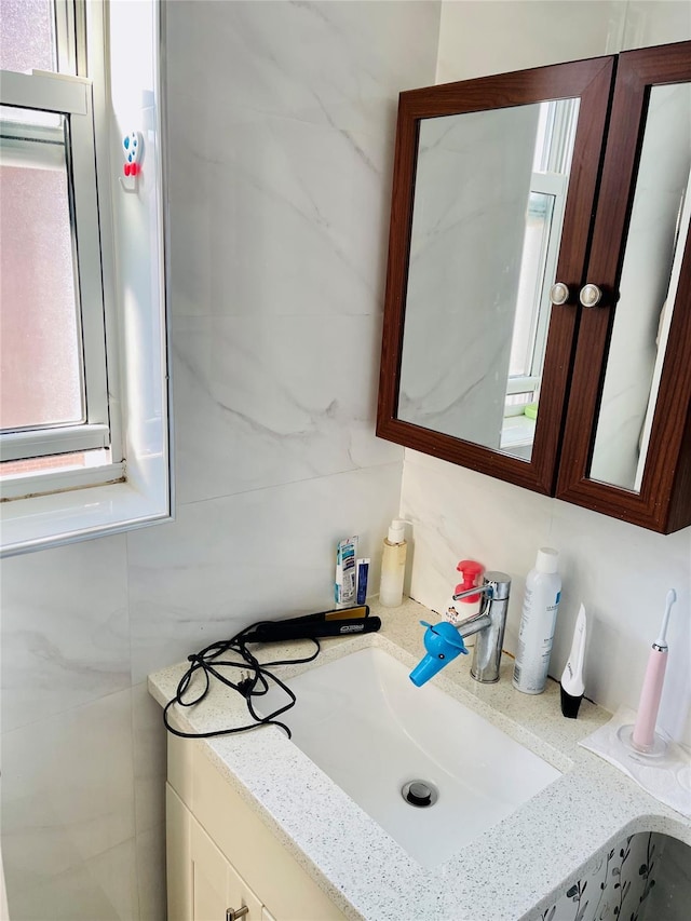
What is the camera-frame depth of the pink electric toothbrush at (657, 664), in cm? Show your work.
Edges: (670, 590), (661, 757)
Real span across the line of sight ≈ 24.6 cm
Span in pixels = √((670 - 661)² + (757 - 590)²) = 167 px
Focal length ≈ 720 px
Distance from the camera = focal length · real span / span in pixels = 720 · 24.6 / 167 = 106.1 cm
